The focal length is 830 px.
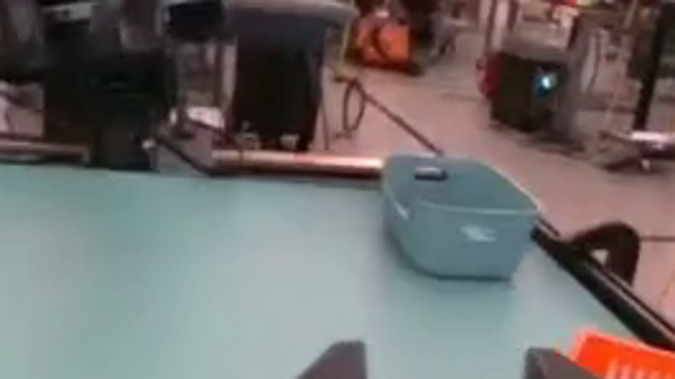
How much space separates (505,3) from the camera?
15.943ft

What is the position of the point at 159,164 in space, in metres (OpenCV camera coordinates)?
(-0.167, -0.023, 0.787)

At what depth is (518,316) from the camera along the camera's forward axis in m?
0.577

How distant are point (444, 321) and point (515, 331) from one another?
49 millimetres

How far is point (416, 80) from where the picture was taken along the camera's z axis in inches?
206.53

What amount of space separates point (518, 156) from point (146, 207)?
3830 millimetres

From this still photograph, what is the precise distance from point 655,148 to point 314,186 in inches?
168.58

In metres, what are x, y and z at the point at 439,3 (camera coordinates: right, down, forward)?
(0.593, -1.067, 4.828)

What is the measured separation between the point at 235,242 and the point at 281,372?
0.631 feet

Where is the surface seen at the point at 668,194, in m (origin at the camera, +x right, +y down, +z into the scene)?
(1.675, 0.027, 4.116)

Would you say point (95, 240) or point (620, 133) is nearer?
point (95, 240)

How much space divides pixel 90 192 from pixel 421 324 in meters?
0.319

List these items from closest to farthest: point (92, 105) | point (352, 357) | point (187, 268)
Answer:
point (352, 357)
point (187, 268)
point (92, 105)

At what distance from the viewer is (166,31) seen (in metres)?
0.592

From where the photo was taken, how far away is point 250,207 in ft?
2.362

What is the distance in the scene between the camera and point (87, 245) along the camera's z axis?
59.9 centimetres

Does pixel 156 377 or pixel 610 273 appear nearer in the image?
pixel 156 377

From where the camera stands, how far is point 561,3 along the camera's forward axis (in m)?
4.721

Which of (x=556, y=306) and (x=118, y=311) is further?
(x=556, y=306)

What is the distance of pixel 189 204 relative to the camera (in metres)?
0.708

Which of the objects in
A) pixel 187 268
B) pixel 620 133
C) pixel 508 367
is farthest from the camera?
pixel 620 133

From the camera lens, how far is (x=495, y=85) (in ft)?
16.202
